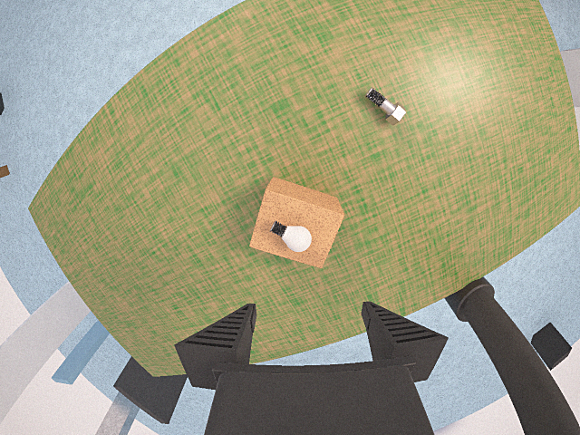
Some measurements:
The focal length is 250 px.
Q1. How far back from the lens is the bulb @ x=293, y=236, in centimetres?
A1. 24.8 cm

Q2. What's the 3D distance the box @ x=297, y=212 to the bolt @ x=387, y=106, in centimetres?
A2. 16.3 cm

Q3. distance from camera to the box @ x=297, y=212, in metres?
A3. 0.264 m

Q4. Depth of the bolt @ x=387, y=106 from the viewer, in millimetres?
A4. 260 mm

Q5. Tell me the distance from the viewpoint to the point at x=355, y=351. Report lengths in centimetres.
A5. 171.6 cm

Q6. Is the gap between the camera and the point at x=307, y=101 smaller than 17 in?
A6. yes

